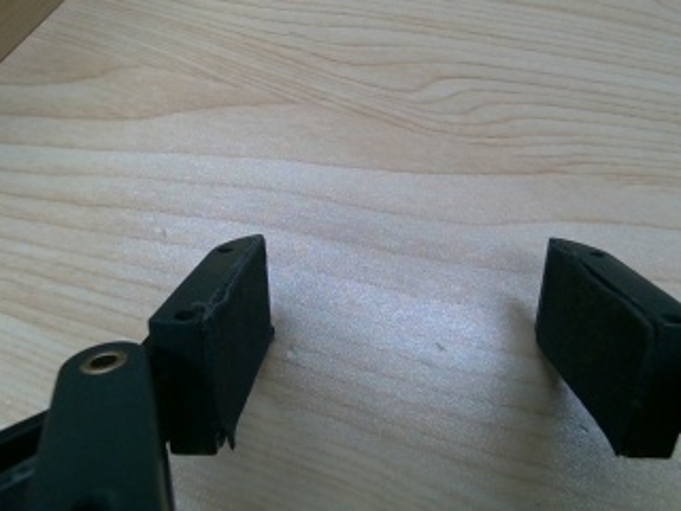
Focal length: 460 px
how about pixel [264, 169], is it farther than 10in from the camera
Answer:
Nope
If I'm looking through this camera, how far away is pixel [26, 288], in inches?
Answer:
~4.5in
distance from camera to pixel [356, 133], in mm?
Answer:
~135mm
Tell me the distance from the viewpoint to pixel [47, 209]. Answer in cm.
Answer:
~12.6cm
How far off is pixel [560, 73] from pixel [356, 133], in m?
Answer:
~0.070m
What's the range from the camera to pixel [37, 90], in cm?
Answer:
~14.8cm
